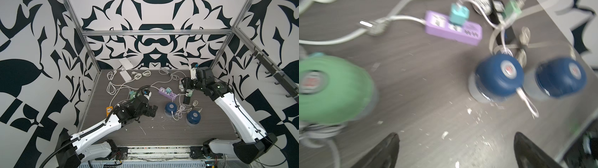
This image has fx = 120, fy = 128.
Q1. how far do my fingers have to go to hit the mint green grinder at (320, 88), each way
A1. 16.1 centimeters to the left, 0.8 centimeters up, 5.8 centimeters forward.

